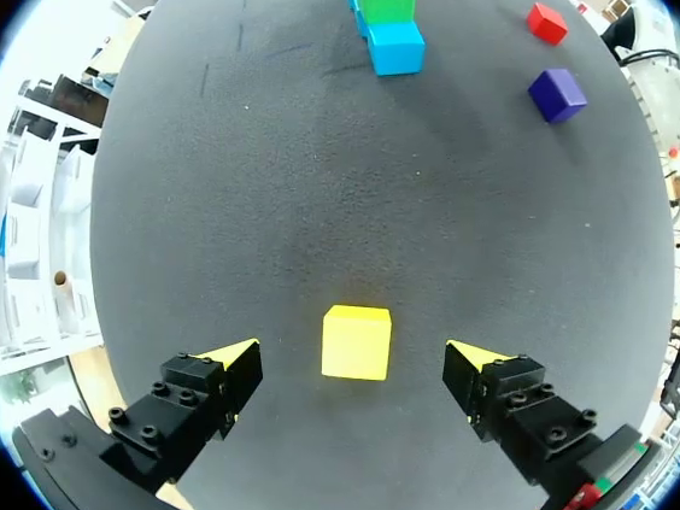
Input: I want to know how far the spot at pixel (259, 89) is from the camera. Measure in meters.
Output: 0.147
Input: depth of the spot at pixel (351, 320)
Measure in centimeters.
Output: 10.9
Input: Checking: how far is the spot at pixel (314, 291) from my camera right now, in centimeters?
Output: 14.2
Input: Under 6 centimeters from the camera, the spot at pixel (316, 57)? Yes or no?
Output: No
